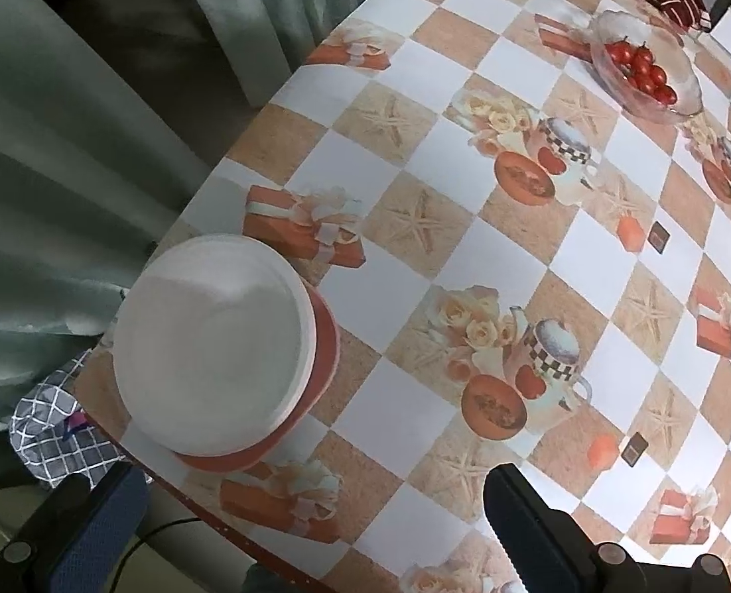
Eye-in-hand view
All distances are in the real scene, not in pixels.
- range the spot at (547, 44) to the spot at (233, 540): 0.495 m
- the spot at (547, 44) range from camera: 0.304 m
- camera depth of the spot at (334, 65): 0.294 m
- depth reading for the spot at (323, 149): 0.281 m
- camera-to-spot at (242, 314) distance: 0.231 m
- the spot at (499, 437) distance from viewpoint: 0.250 m
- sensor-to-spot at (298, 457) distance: 0.247 m
